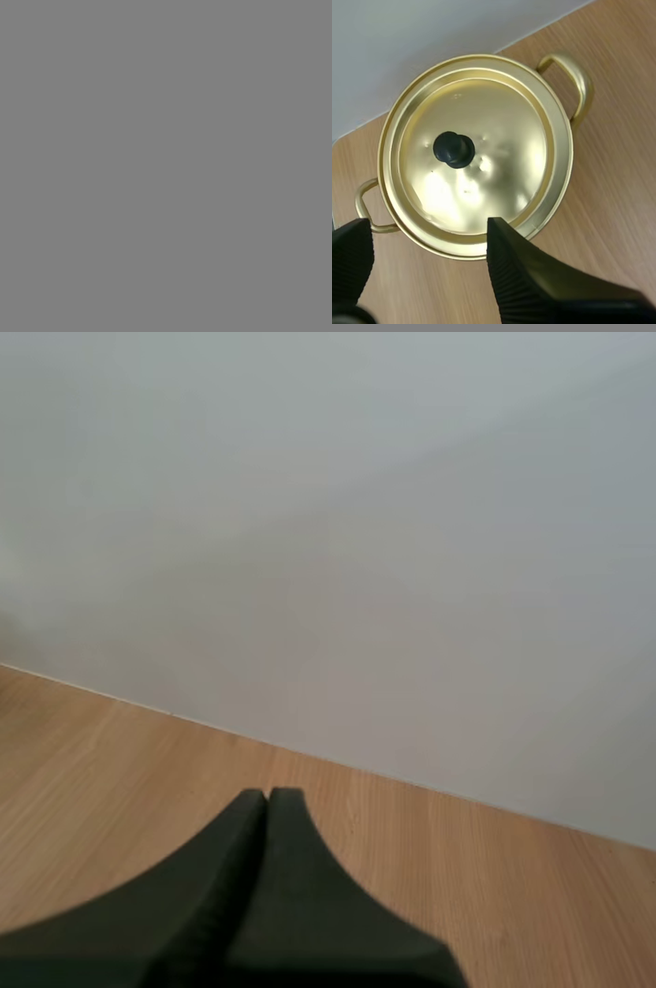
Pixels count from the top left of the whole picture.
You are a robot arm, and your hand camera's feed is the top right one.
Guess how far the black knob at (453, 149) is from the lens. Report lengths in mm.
About 194 millimetres from the camera.
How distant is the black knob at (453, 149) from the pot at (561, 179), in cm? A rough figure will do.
Roughly 8 centimetres in a straight line.
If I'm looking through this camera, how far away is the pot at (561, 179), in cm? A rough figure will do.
19 centimetres from the camera.
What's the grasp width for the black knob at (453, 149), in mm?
About 34 millimetres across.
